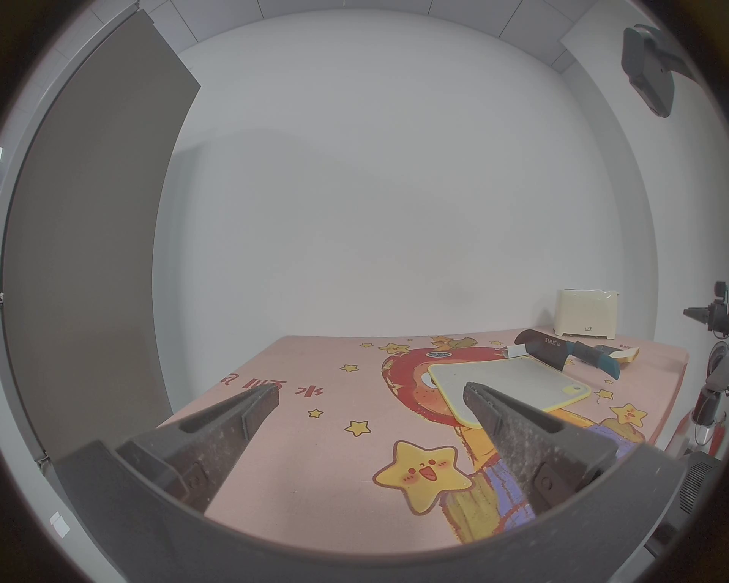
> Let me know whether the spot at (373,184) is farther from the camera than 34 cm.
yes
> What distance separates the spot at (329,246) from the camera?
about 61.6 cm
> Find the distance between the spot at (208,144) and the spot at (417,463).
about 115.6 cm
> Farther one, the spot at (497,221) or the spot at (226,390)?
the spot at (497,221)
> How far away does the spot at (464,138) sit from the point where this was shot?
about 61.5 cm
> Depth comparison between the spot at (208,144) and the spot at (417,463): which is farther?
the spot at (208,144)
